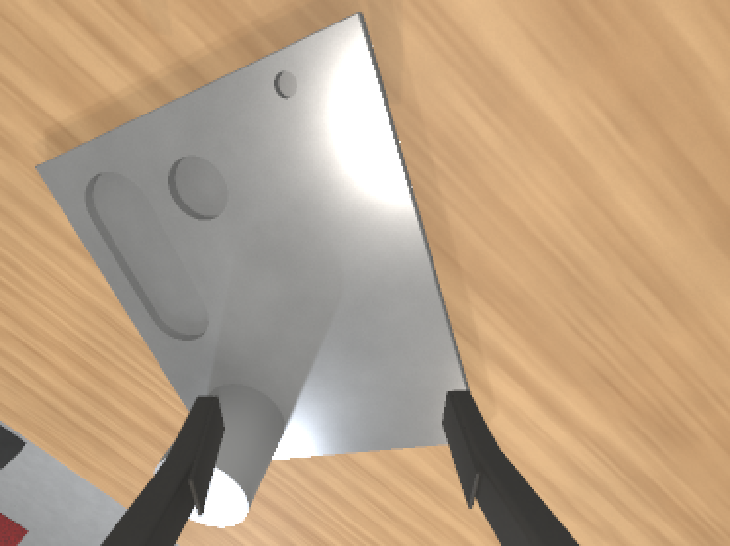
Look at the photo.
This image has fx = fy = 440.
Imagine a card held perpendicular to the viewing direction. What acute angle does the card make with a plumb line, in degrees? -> 64
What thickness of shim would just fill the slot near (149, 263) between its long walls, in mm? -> 35
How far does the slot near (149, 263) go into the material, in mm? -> 5
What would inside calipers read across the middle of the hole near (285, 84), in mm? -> 9
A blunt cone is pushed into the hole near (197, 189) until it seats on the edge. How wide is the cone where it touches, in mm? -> 28
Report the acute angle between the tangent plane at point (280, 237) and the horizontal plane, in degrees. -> 0
